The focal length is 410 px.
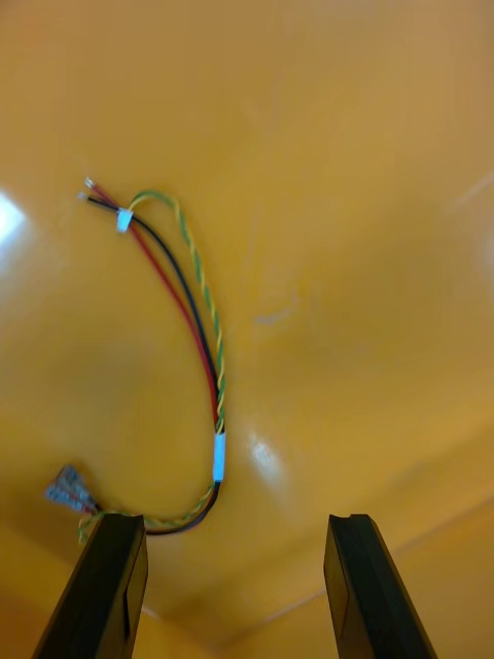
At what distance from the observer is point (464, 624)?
169 mm

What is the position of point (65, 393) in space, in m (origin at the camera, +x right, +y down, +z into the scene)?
(-0.065, 0.024, 0.153)

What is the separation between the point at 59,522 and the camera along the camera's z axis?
183 mm

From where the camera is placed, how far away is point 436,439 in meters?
0.169

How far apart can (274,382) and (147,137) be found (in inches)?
3.67

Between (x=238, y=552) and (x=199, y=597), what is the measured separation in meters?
0.041

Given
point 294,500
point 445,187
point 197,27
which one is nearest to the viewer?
point 197,27

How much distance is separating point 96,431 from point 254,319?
0.079m

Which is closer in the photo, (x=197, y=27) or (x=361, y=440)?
(x=197, y=27)

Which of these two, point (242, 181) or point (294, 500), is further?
point (294, 500)

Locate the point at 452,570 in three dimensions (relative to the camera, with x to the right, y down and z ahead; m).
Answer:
(0.097, 0.110, 0.182)

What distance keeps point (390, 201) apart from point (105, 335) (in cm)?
10.4

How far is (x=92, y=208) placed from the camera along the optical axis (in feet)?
0.407

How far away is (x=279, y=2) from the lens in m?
0.103

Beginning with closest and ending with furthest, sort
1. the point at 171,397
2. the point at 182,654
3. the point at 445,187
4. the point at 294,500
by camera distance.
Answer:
the point at 445,187 → the point at 171,397 → the point at 294,500 → the point at 182,654

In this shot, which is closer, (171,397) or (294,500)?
(171,397)

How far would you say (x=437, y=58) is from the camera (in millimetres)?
110

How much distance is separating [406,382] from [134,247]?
0.366ft

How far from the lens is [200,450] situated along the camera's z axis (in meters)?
0.167

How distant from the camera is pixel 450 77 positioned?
0.368 feet

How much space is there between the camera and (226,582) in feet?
0.676

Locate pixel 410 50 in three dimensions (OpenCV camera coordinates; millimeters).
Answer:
(47, -76, 109)
